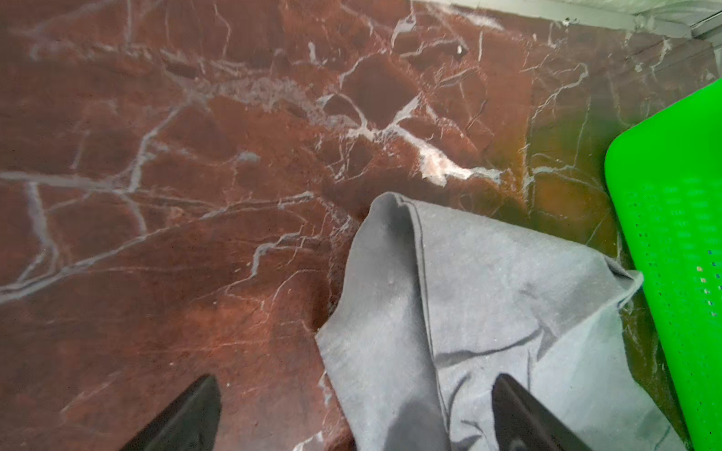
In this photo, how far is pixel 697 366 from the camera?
22.3 cm

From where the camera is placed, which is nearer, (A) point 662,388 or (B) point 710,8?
(A) point 662,388

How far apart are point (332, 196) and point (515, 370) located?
4.82 inches

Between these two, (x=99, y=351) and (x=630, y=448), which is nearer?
(x=99, y=351)

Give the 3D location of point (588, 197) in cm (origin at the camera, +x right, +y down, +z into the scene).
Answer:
(17.4, -2.0, 23.7)

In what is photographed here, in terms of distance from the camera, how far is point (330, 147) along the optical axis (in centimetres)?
15.9

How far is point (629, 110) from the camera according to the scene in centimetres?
27.1

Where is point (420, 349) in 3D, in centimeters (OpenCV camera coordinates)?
(2.8, 5.6, 15.0)

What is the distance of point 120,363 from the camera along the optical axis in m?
0.117

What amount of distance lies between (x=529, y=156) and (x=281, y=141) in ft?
0.561

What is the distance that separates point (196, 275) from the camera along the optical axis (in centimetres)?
13.0

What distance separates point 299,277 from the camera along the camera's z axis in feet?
0.481

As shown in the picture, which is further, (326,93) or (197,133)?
(326,93)

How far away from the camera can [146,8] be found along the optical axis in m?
0.132

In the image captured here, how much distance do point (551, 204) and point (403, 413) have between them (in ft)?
0.547

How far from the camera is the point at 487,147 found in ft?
0.663

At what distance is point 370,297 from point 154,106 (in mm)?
123
